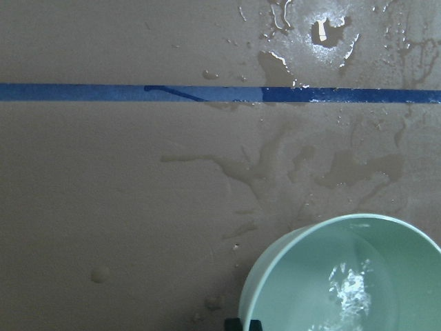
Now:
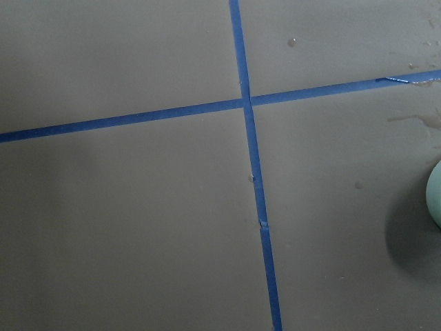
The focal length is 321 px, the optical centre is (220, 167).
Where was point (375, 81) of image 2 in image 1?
[143, 89]
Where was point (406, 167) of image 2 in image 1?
[188, 245]
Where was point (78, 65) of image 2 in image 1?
out of view
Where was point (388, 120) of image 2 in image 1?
[161, 159]
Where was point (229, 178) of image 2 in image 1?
out of view
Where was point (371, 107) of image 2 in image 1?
[132, 133]
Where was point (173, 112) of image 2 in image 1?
out of view
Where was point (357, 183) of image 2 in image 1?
[95, 272]
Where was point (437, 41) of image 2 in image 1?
[250, 42]
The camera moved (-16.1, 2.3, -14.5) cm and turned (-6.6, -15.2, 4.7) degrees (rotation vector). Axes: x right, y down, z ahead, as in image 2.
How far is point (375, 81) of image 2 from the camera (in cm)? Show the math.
Same point in image 1: (143, 89)
Lens distortion: small
Corrected for the turn = (143, 89) rotated by (6.6, 15.2, -4.7) degrees = (221, 55)
Shift in x = 221 - 375 = -154 px
Pixels from centre = 221 - 220 = 1 px
Depth = (focal length * move right - pixels from centre * move ahead) / shift = (321 * (-16.1) - 1 * (-14.5)) / (-154) = (-5168.1 - (-14.5)) / (-154) = -5153.6 / (-154) = 33.5 cm
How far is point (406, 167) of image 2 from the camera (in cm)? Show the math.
Same point in image 1: (188, 245)
Lens distortion: small
Corrected for the turn = (188, 245) rotated by (6.6, 15.2, -4.7) degrees = (279, 206)
Shift in x = 279 - 406 = -127 px
Pixels from centre = 279 - 220 = 59 px
Depth = (focal length * move right - pixels from centre * move ahead) / shift = (321 * (-16.1) - 59 * (-14.5)) / (-127) = (-5168.1 - (-855.5)) / (-127) = -4312.6 / (-127) = 34.0 cm
